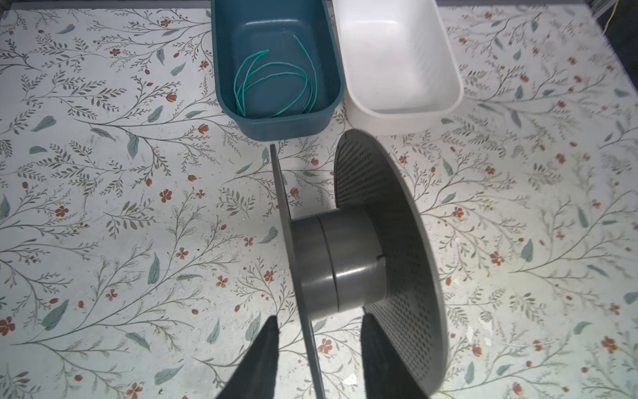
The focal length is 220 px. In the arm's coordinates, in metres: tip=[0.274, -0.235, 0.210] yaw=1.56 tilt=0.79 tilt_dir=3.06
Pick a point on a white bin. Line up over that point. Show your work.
White bin: pixel (404, 85)
Spot straight below the gripper: (306, 297)
Offset right in the image ≈ 0.163 m
Offset up in the image ≈ 0.311 m
Image right, in the arm's axes = (cos(yaw), sin(yaw)) = (cos(1.56), sin(1.56)) = (0.011, 1.000)
Image up, in the arm's axes = (-sin(yaw), cos(yaw)) = (-1.000, 0.011)
Move = offset right · image right + offset up · image up = 0.163 · (0.011, 1.000) + 0.311 · (-1.000, 0.011) = (-0.309, 0.166) m
Target = tip + move = (0.274, -0.235) + (-0.309, 0.166) = (-0.035, -0.069) m
Length of the move = √((-0.309)² + 0.166²) = 0.351 m
Lined up already (within 0.02 m)? 0.351 ≥ 0.02, so no
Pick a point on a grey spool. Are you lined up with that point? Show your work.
Grey spool: pixel (360, 251)
Spot straight below the gripper: (306, 297)
Offset right in the image ≈ 0.029 m
Offset up in the image ≈ 0.034 m
Image right, in the arm's axes = (cos(yaw), sin(yaw)) = (cos(1.56), sin(1.56)) = (0.011, 1.000)
Image up, in the arm's axes = (-sin(yaw), cos(yaw)) = (-1.000, 0.011)
Move = offset right · image right + offset up · image up = 0.029 · (0.011, 1.000) + 0.034 · (-1.000, 0.011) = (-0.034, 0.029) m
Target = tip + move = (0.274, -0.235) + (-0.034, 0.029) = (0.240, -0.206) m
Length of the move = √((-0.034)² + 0.029²) = 0.045 m
Lined up (within 0.02 m)? 0.045 ≥ 0.02, so no
